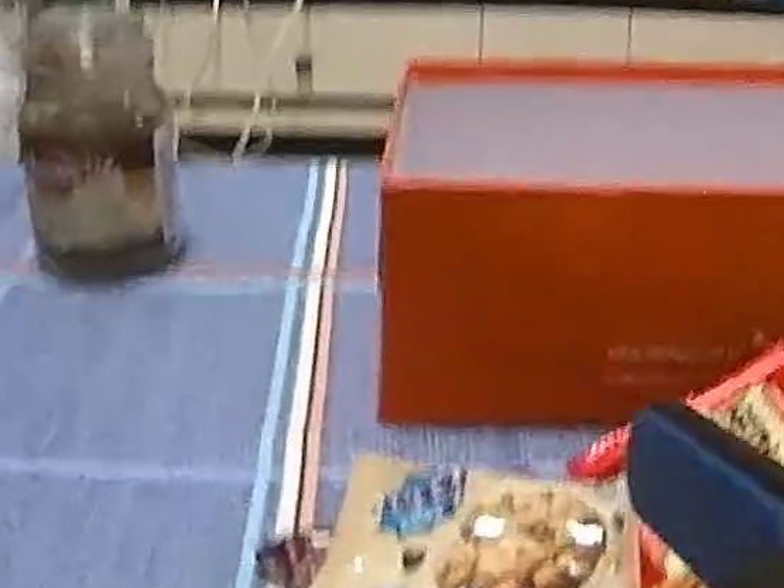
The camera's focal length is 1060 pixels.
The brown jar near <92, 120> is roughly 3.0 inches across.
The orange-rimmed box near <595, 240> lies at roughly 14.0 inches from the camera.
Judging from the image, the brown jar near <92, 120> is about 5.3 inches long.
